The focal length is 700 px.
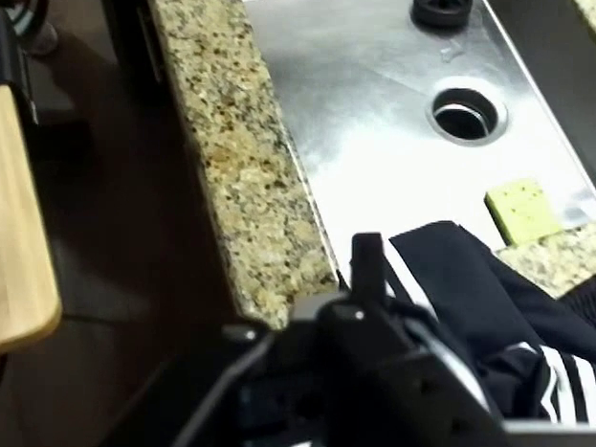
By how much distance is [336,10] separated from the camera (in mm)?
931

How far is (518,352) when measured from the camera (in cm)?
47.6

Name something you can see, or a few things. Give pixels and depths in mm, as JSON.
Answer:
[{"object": "sponge", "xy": [522, 211], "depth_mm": 758}, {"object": "sink", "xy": [374, 84], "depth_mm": 871}]

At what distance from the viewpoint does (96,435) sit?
4.395ft

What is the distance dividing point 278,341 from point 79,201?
5.058ft

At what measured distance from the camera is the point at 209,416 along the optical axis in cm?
9.9

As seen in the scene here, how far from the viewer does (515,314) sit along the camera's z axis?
49.8 cm

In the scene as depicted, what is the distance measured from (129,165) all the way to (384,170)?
969 millimetres

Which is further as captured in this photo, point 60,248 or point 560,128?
point 60,248

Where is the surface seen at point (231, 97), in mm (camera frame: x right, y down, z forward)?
(-64, -126, 708)

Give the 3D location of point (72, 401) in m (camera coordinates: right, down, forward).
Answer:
(-0.415, 0.331, 1.371)

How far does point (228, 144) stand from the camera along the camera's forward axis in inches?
26.80

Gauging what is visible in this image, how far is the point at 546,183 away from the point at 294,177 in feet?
1.084

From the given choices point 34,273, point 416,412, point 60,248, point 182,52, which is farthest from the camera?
point 60,248

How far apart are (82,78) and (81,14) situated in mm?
213

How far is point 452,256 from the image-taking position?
1.764ft

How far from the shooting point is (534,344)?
19.02 inches

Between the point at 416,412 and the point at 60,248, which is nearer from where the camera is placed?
the point at 416,412
